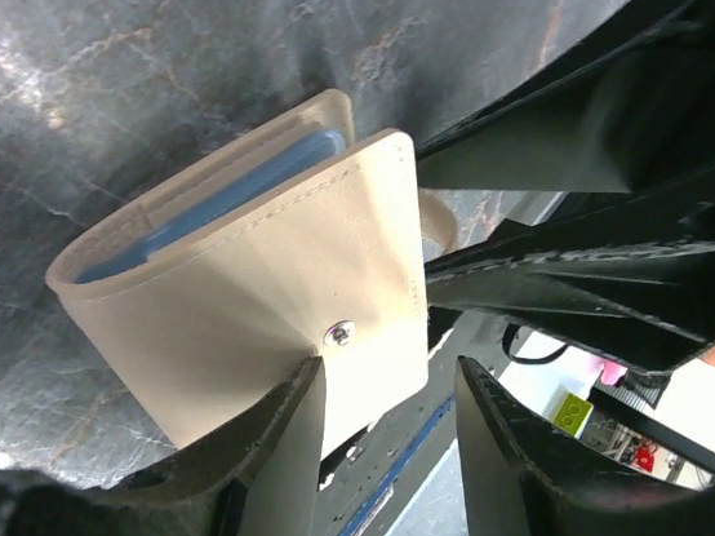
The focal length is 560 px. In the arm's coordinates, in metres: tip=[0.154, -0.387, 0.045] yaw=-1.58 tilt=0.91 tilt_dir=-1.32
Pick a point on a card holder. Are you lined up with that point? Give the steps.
Card holder: pixel (289, 283)
Going straight down, the gripper lands at: (362, 352)
Error right in the picture ≈ -0.019 m
Error up in the picture ≈ 0.033 m
Picture right, in the arm's axes = (cos(yaw), sin(yaw)) = (cos(-1.58), sin(-1.58)) = (-0.009, -1.000)
Picture up, in the arm's axes = (-sin(yaw), cos(yaw)) = (1.000, -0.009)
Move = error right * picture right + error up * picture up = -0.019 * (-0.009, -1.000) + 0.033 * (1.000, -0.009) = (0.033, 0.019) m
New position = tip + move = (0.154, -0.387) + (0.033, 0.019) = (0.187, -0.368) m
Length of the move = sqrt(0.033^2 + 0.019^2) = 0.038 m
Lined up (within 0.02 m)? 0.038 >= 0.02, so no
